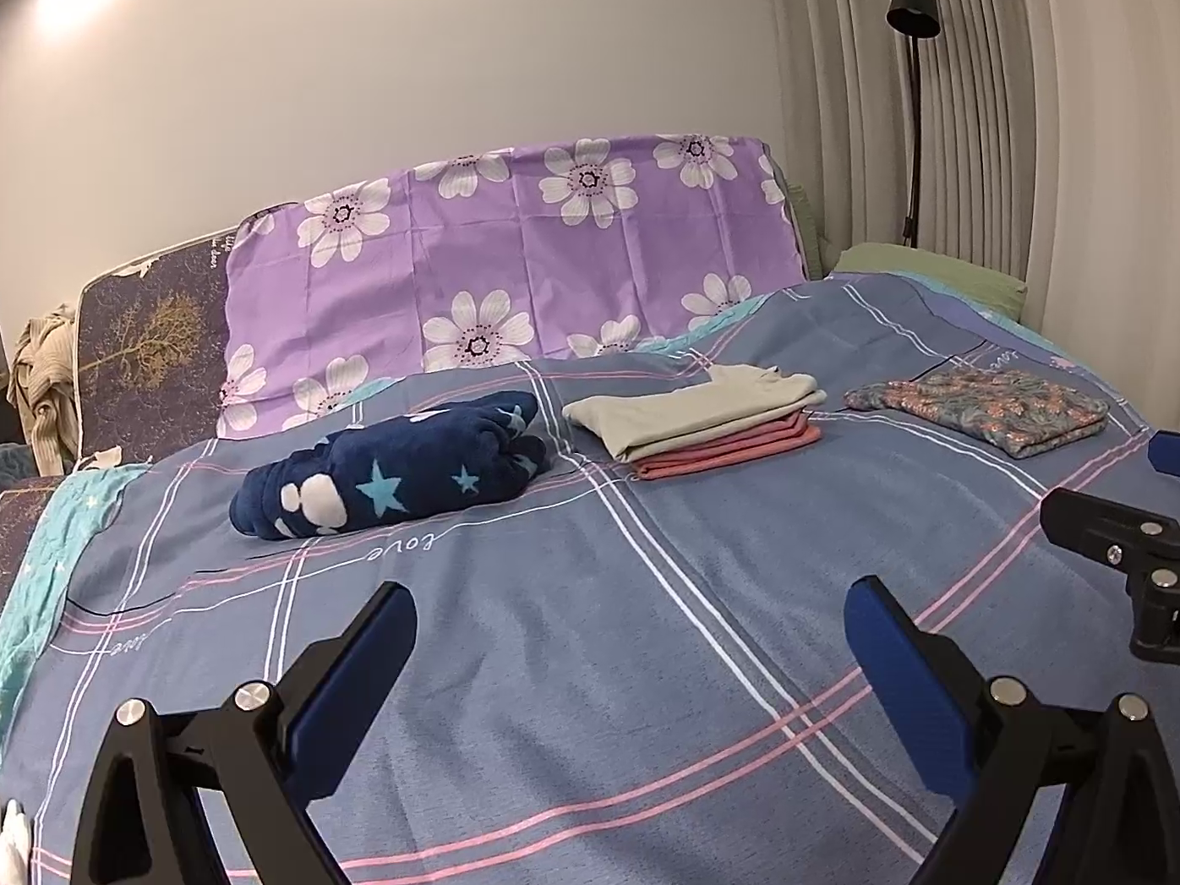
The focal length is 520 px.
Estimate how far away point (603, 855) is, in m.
0.18
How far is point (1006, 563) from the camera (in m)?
0.31
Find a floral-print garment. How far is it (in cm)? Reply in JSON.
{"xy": [1023, 414], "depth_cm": 43.2}
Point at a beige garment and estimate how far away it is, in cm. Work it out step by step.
Location: (741, 395)
Edge pixels: (595, 433), (813, 378)
Span in the image = √((813 − 595)² + (433 − 378)²) = 225 px
Real span ≈ 22.4 cm
Depth = focal length × real span / span in the image = 520 × 22.4 / 225 = 51.8 cm
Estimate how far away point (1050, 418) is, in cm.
42.1
